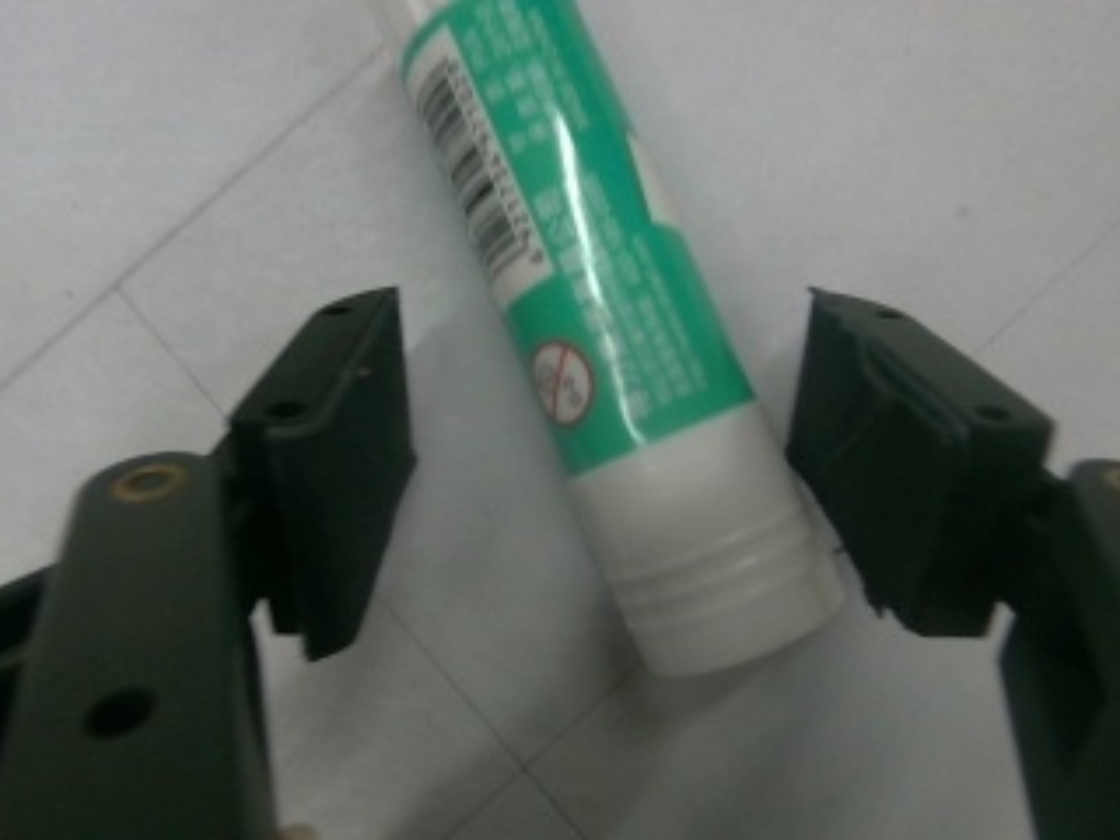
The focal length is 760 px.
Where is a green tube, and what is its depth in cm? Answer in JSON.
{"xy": [600, 299], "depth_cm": 8.5}
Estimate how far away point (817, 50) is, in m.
0.111
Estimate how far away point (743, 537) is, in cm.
8.3
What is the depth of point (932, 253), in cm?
10.8
